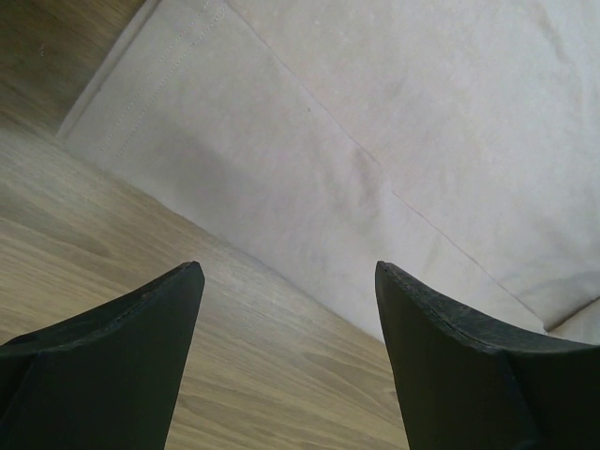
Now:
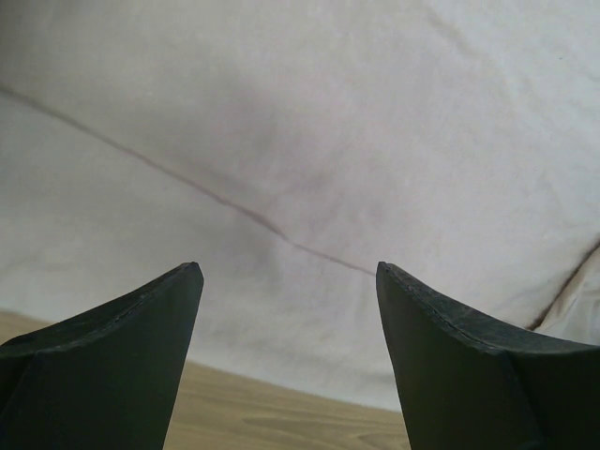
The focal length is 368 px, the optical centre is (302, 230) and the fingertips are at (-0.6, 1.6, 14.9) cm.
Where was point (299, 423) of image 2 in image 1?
[348, 367]
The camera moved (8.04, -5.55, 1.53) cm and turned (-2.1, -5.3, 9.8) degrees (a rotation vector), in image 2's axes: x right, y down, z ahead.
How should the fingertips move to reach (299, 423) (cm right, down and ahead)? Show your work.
In image 1: (348, 367)
Lens distortion: small
Without the rotation = (348, 367) rotated by (2.1, 5.3, -9.8) degrees = (404, 342)
Parallax in x = 404 - 299 = 105 px
Pixels from centre = 404 - 302 = 102 px
Depth = (focal length * move right - pixels from centre * move ahead) / parallax = (368 * 8.04 - 102 * 1.53) / 105 = (2958.72 - 156.06) / 105 = 2802.66 / 105 = 26.7 cm
Right of the camera = (x - centre x) * depth / focal length = (299 - 302) * 26.7 / 368 = -0.2 cm
Down from the camera = (y - centre y) * depth / focal length = (423 - 230) * 26.7 / 368 = 14.0 cm
From the fingertips = (right, down, depth) - fingertips = (-0.2, 14.0, 26.7) - (-0.6, 1.6, 14.9) = (0.4, 12.4, 11.8) cm
Between the fingers? no
